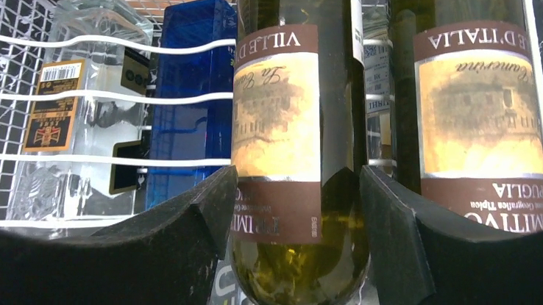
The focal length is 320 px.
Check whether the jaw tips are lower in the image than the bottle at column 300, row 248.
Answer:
no
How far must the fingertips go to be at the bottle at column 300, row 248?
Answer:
3.4 cm
